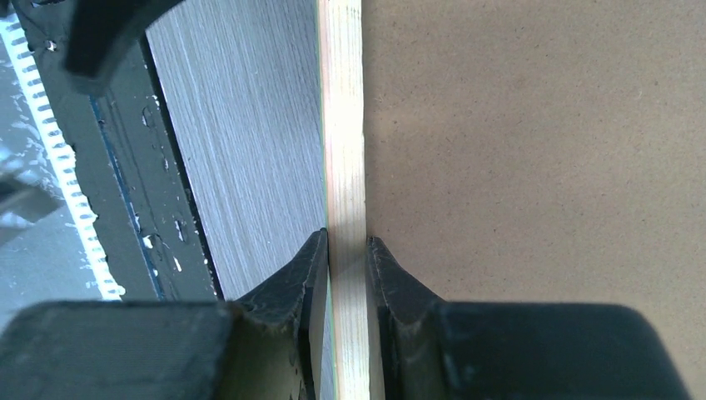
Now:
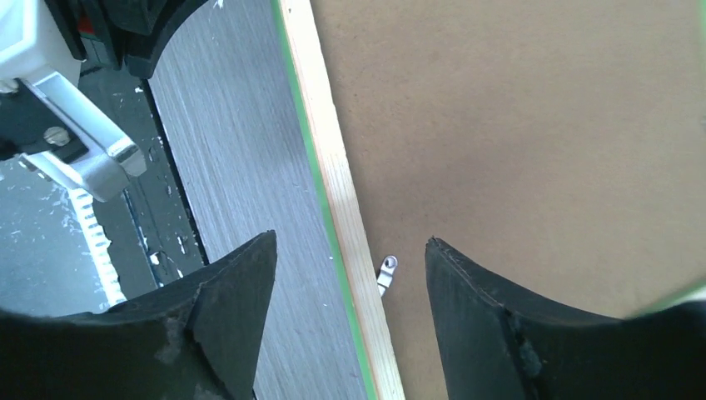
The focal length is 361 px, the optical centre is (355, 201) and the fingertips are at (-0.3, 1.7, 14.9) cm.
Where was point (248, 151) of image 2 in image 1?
[266, 127]
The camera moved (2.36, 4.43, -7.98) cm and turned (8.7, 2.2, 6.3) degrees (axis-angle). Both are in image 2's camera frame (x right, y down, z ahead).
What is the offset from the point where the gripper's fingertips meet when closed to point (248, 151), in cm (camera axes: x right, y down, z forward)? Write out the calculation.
Same point in image 1: (266, 127)
Lens distortion: small
Without the rotation = (266, 127) rotated by (-8.7, -2.2, -6.3) degrees = (248, 193)
Disparity in y = 193 - 151 = 42 px
Pixels from centre = 193 - 201 = -8 px
Depth = (focal length × move down - pixels from centre × move ahead) / disparity = (361 × 4.43 - (-8) × (-7.98)) / 42 = (1599.23 - 63.84) / 42 = 1535.39 / 42 = 36.6 cm
Right of the camera = (x - centre x) × depth / focal length = (248 - 355) × 36.6 / 361 = -10.8 cm
Down from the camera = (y - centre y) × depth / focal length = (151 - 201) × 36.6 / 361 = -5.1 cm
Offset = (right, down, depth) - fingertips = (-10.8, -5.1, 36.6) - (-0.3, 1.7, 14.9) = (-10.5, -6.8, 21.7) cm
Between the fingers? no
